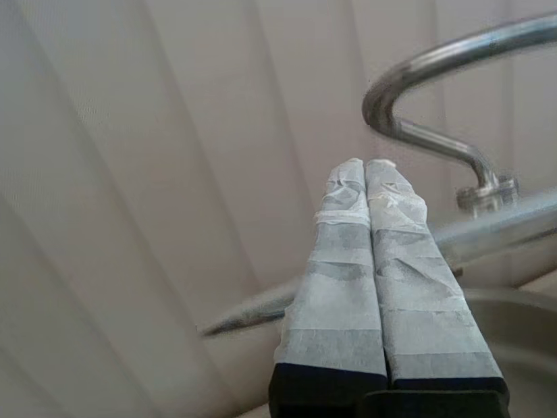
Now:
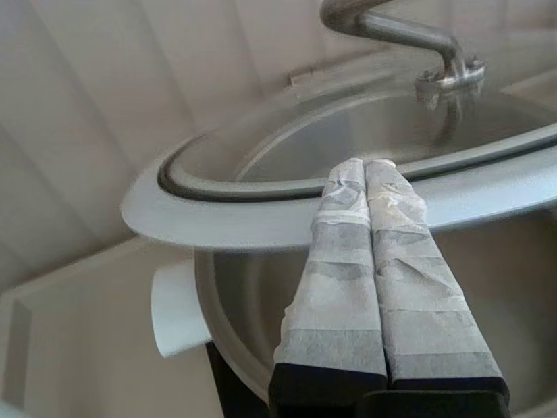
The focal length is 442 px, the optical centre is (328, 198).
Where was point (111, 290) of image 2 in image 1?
out of view
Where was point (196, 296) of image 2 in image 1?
out of view
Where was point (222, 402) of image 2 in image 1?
out of view
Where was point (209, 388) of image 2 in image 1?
out of view
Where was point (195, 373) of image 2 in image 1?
out of view
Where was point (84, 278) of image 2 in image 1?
out of view
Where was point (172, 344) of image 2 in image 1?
out of view
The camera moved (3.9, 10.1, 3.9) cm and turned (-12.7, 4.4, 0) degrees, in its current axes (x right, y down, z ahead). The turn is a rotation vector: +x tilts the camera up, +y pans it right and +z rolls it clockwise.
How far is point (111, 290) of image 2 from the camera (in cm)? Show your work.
Match in image 1: out of view, so can't triangulate
Depth by eye ≈ 45.6 cm
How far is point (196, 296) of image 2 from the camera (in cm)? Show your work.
Match in image 1: out of view, so can't triangulate
Depth by eye ≈ 31.9 cm
